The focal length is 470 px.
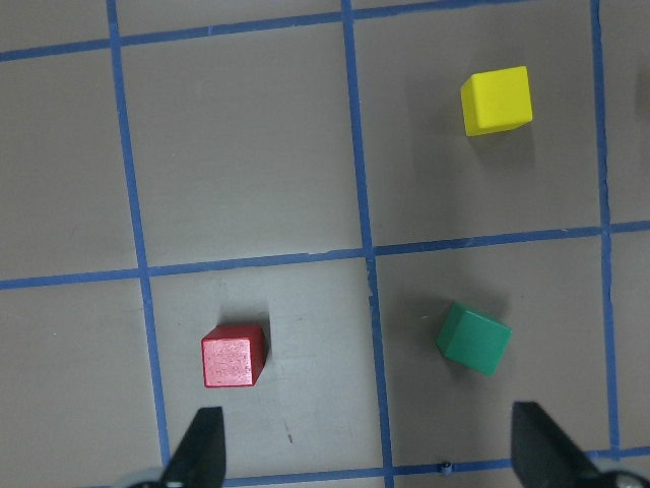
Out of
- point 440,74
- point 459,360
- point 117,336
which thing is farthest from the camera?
point 117,336

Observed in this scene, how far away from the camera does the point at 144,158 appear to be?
489mm

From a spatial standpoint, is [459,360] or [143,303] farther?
[143,303]

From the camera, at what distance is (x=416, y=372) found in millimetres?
497

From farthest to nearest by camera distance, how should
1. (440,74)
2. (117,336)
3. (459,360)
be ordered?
(117,336)
(440,74)
(459,360)

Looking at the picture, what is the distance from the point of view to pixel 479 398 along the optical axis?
497 millimetres

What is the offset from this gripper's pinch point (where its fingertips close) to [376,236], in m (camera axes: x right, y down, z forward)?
(0.038, -0.067, 0.327)

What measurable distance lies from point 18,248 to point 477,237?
484 mm

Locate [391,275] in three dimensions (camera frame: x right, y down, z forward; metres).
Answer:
(0.066, 0.030, 0.490)

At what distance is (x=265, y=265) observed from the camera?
49.4 centimetres

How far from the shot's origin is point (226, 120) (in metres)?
0.483

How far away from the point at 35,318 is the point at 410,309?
403 mm

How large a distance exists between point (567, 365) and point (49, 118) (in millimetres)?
598

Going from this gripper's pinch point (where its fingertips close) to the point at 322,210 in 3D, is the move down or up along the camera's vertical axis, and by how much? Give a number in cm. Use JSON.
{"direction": "up", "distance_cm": 9.4}

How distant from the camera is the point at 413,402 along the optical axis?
0.500m

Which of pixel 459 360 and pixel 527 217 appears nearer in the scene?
pixel 459 360

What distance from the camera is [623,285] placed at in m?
0.483

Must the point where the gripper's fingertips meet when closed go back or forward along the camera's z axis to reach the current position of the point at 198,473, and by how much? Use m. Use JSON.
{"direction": "back", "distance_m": 0.043}

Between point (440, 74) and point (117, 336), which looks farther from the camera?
point (117, 336)

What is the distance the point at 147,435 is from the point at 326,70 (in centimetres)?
43.2

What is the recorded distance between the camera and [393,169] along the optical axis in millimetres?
481

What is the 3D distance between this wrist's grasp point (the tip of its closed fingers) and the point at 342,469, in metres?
0.394

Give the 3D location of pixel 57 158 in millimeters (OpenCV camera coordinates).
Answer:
(-283, -92, 492)

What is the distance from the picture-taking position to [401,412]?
0.501 meters

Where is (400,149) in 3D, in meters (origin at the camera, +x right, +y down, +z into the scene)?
(0.074, -0.098, 0.479)

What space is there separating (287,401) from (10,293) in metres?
0.320

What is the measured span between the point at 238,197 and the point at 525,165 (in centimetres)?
29.5
